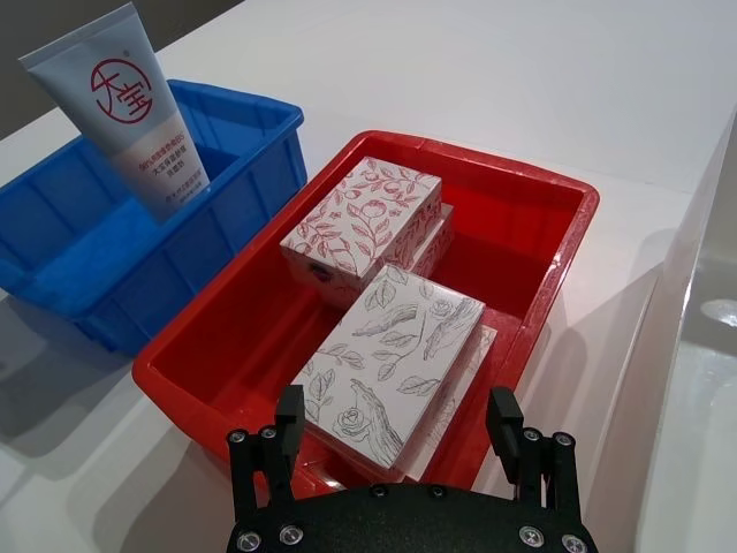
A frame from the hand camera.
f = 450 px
Compute the depth of the grey-leaf box located at [400, 343] in camera coordinates. -> I'd say 247 millimetres.
Which sits closer to the camera, point [533, 422] or point [451, 209], in this frame? -> That's point [533, 422].
Depth check: which is nearer the camera, point [232, 82] or point [609, 290]? -> Point [609, 290] is closest.
How much distance lies between point [533, 422] and point [609, 290], point to point? -> Around 123 millimetres, point to point.
the red-leaf box located at [363, 218] or point [323, 529] nearer to camera -> I'd say point [323, 529].
Judge whether point [305, 189] lies more than 710 millimetres away from the camera. (yes/no) -> No
Looking at this photo, what's the depth of point [116, 300]? -> The camera is 298 millimetres from point [116, 300].
I'd like to know the distance between point [451, 209] and the grey-leaf box located at [400, 343]. -> It's about 146 millimetres.
